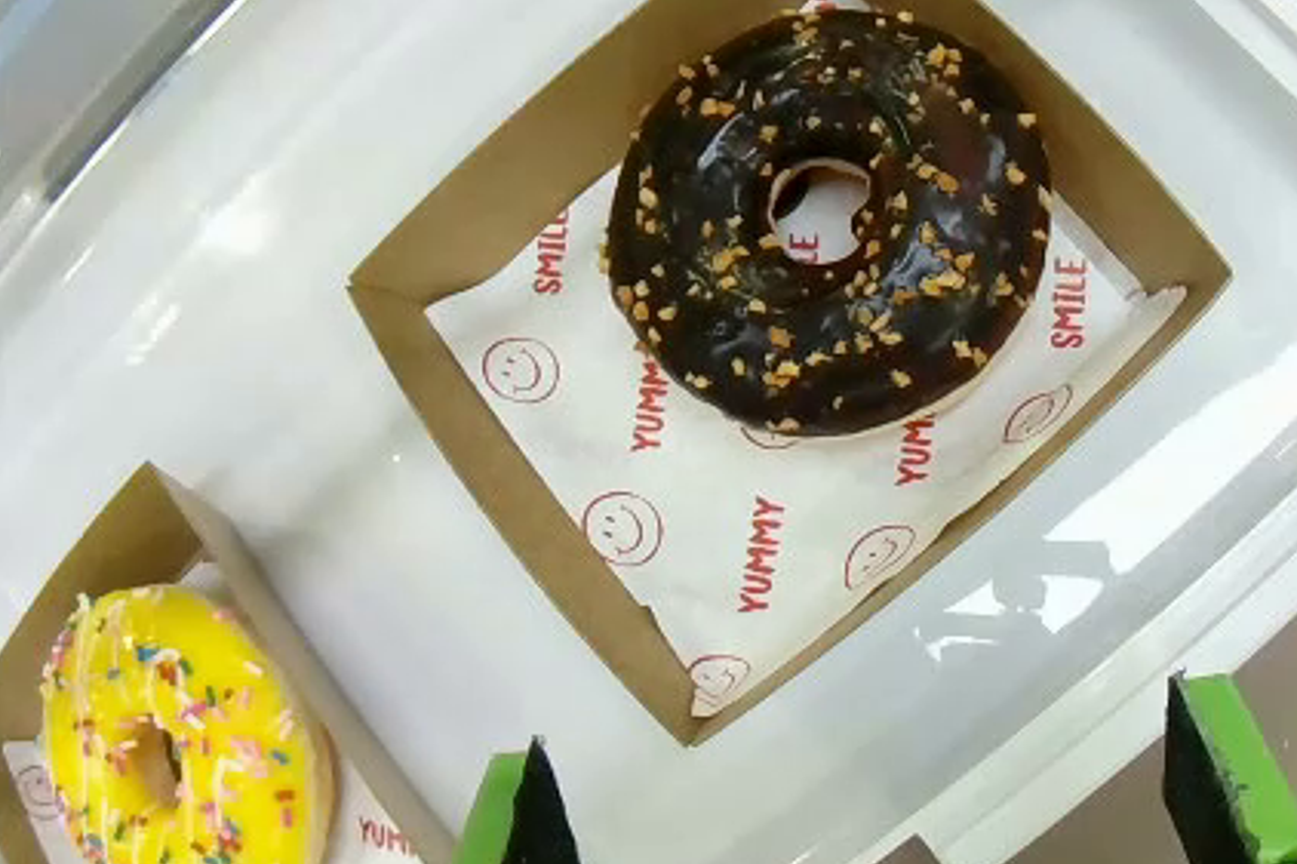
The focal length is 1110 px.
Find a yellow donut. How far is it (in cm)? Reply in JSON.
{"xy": [189, 764], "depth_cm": 22.4}
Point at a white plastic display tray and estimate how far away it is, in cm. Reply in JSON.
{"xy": [167, 321], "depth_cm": 28.1}
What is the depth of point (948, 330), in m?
0.21
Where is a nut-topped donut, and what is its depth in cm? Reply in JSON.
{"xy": [852, 342], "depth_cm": 21.0}
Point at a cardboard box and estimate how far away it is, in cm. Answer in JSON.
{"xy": [563, 136], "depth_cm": 24.7}
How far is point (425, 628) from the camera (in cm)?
25.3
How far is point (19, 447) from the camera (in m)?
0.29
